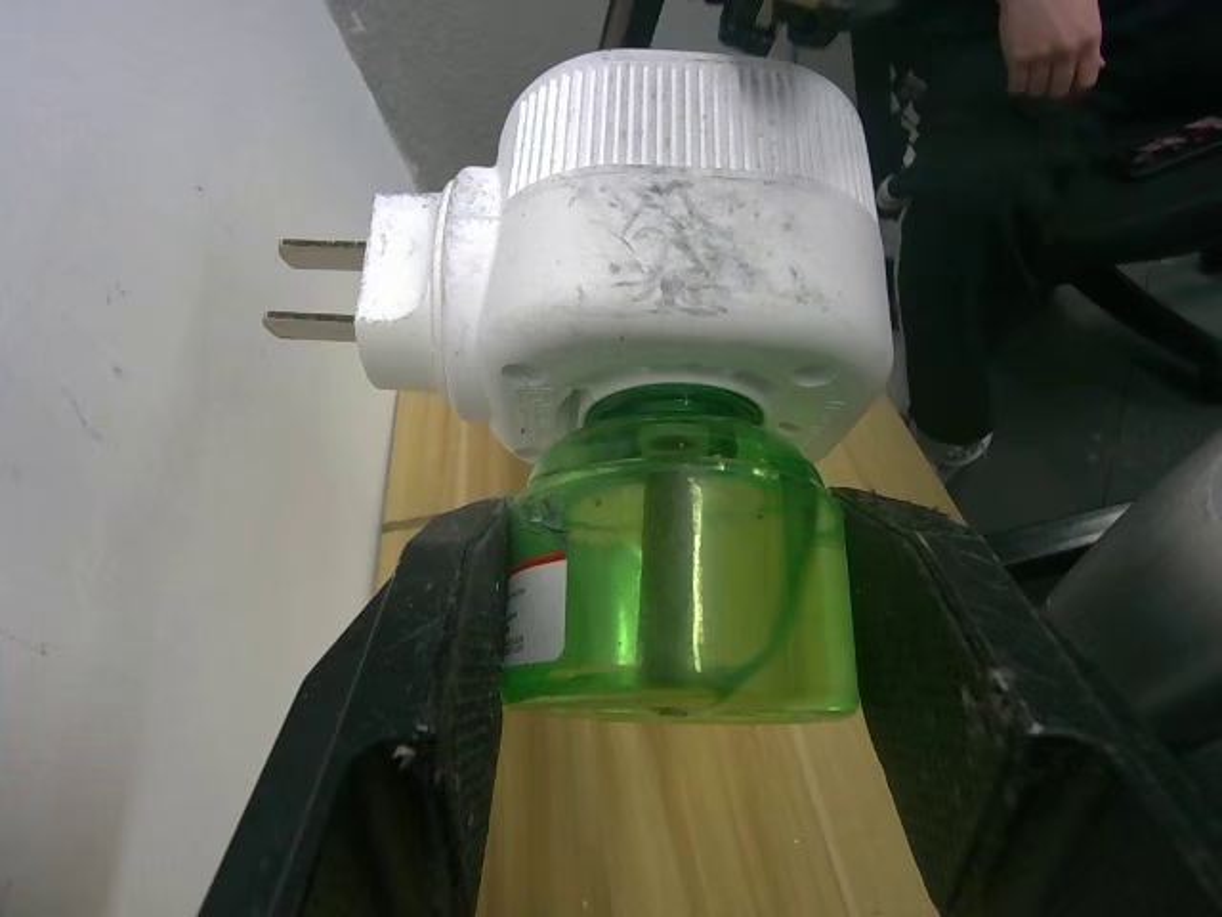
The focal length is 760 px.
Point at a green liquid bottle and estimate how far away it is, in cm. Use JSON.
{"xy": [678, 595], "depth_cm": 7.5}
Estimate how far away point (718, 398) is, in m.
0.085
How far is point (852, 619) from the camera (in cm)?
8.5
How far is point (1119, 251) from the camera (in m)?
0.848
